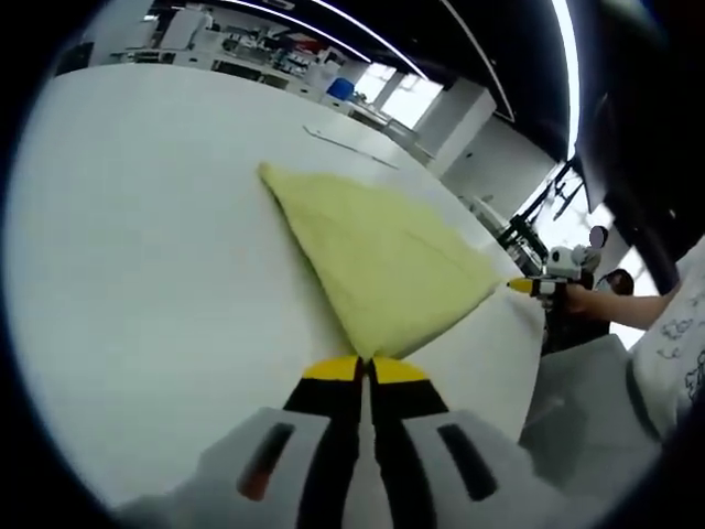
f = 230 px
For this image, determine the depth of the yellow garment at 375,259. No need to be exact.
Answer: about 0.21 m
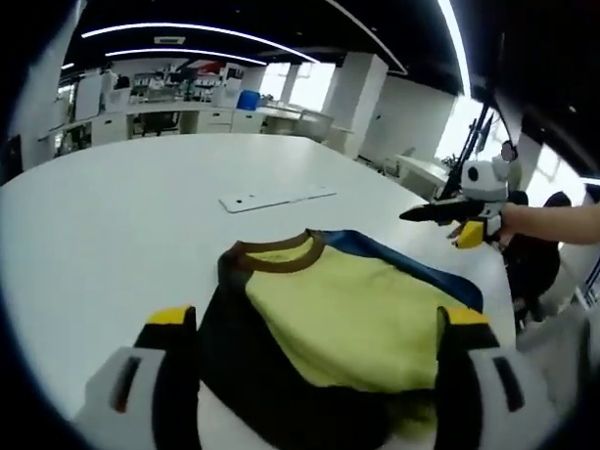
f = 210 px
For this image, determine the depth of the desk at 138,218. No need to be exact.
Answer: about 0.26 m
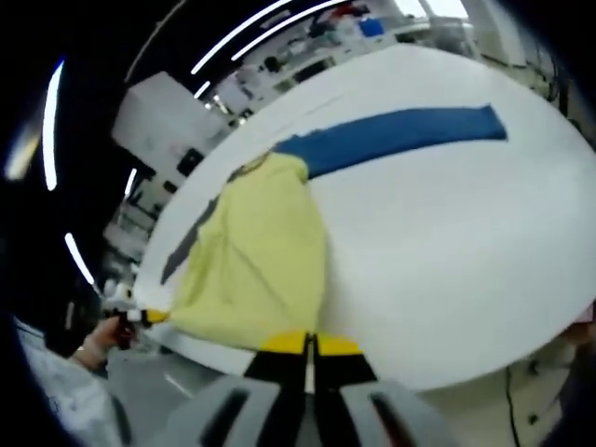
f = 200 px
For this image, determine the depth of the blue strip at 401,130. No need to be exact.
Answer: about 0.22 m
